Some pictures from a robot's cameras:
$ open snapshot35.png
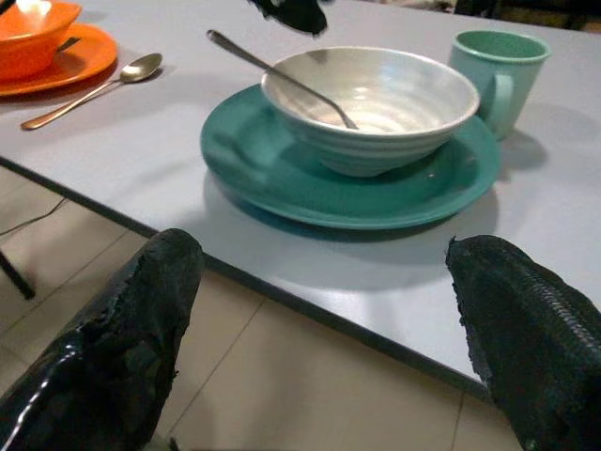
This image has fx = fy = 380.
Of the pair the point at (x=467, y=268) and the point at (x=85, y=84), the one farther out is the point at (x=85, y=84).
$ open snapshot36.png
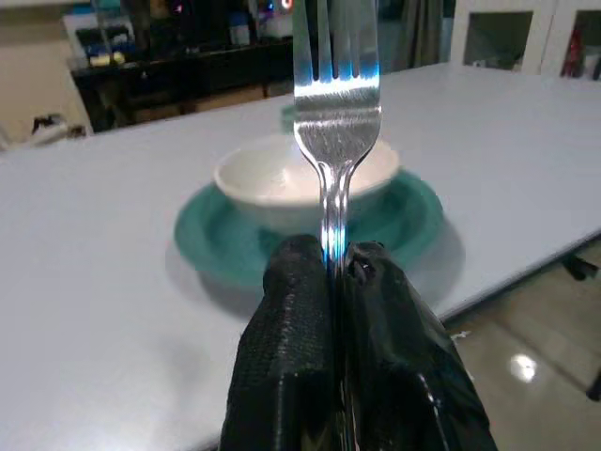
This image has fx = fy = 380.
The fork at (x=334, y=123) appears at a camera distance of 118 millimeters.
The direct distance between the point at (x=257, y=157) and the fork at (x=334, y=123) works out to 240 millimeters.
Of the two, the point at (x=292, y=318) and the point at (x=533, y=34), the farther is the point at (x=533, y=34).
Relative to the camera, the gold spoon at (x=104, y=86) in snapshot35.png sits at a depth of 412 millimeters.
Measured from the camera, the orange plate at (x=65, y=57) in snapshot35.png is 449 millimeters away.
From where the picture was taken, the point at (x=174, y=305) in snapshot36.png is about 280 millimeters away.
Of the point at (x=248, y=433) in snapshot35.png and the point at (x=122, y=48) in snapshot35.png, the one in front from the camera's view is the point at (x=122, y=48) in snapshot35.png.
